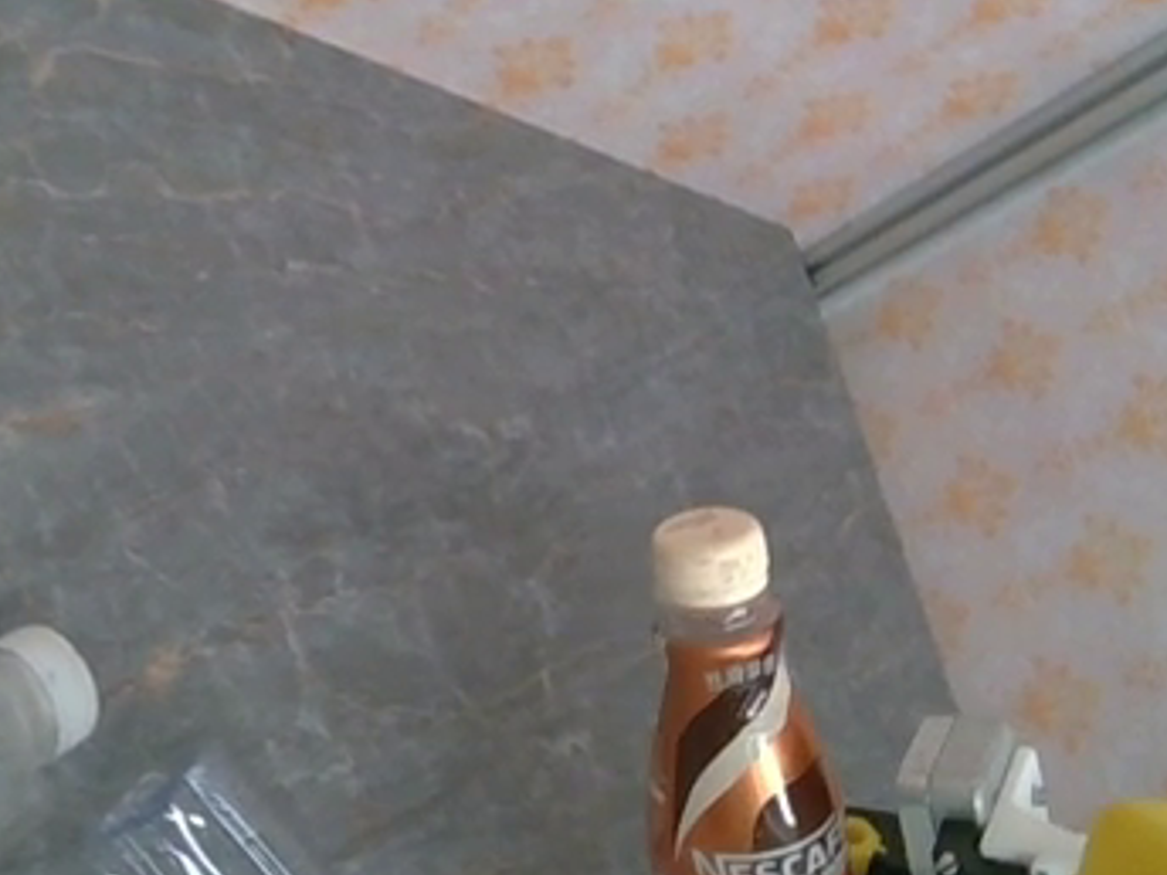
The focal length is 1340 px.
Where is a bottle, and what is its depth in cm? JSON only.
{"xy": [751, 863], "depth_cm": 38.0}
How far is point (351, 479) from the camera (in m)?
0.57
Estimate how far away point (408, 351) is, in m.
0.63
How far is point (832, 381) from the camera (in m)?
0.90
